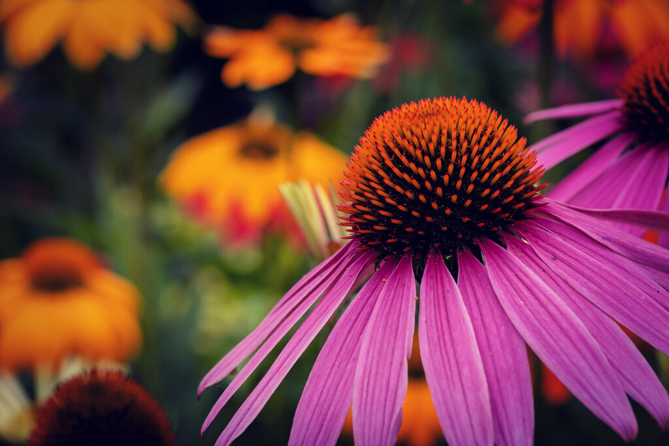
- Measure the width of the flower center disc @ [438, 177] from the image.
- 3.7 cm
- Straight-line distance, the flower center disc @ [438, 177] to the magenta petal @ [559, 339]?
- 4.0 cm
